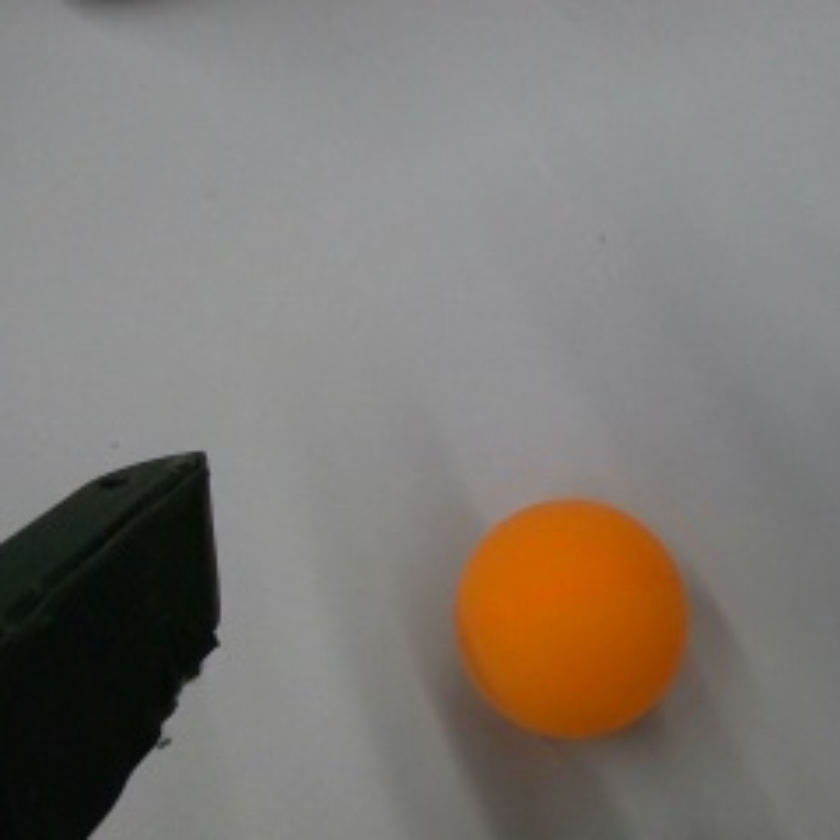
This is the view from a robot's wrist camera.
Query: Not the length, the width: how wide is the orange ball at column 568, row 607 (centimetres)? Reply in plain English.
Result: The real width of the orange ball at column 568, row 607 is roughly 3.8 centimetres.
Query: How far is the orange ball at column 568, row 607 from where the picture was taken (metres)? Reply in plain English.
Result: Looking through the camera, the orange ball at column 568, row 607 is about 0.117 metres away.
